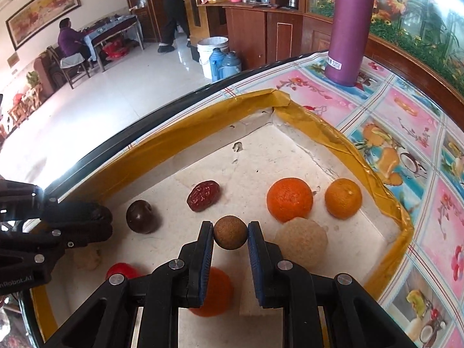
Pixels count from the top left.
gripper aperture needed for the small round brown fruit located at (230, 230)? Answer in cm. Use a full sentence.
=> The small round brown fruit located at (230, 230) is roughly 1.9 cm across.
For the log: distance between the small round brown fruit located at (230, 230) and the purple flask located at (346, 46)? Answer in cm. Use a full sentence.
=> distance from the small round brown fruit located at (230, 230) to the purple flask located at (346, 46) is roughly 31.6 cm
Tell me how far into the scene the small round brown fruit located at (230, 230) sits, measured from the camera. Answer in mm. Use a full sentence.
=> The camera is separated from the small round brown fruit located at (230, 230) by 109 mm.
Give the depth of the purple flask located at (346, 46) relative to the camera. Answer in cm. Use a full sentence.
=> From where the picture was taken, the purple flask located at (346, 46) is about 21.8 cm away.
